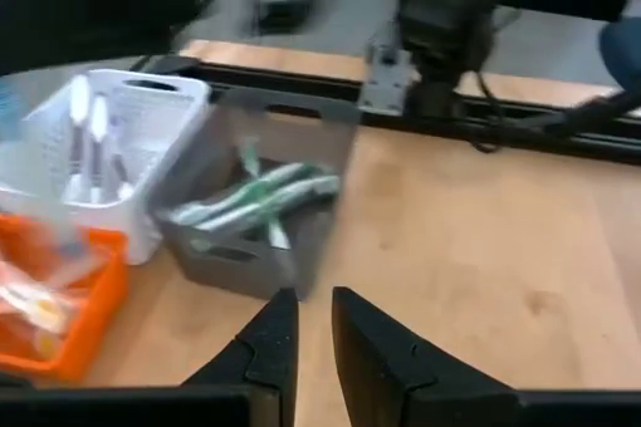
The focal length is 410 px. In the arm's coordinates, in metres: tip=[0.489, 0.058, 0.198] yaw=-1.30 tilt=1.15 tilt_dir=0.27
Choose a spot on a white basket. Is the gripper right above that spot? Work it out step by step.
White basket: at (160, 114)
Going straight down, the gripper lands: below the image
Gap right in the image ≈ -0.138 m
Gap up in the image ≈ 0.344 m
Image right, in the arm's axes = (cos(yaw), sin(yaw)) = (cos(-1.30), sin(-1.30)) = (0.267, -0.964)
Image up, in the arm's axes = (-sin(yaw), cos(yaw)) = (0.964, 0.267)
Move = gap right × image right + gap up × image up = -0.138 × (0.267, -0.964) + 0.344 × (0.964, 0.267) = (0.295, 0.225) m
Goal = tip + move = (0.489, 0.058) + (0.295, 0.225) = (0.784, 0.283) m
Length of the move = √(0.295² + 0.225²) = 0.371 m
Lined up (within 0.02 m)? 0.371 ≥ 0.02, so no
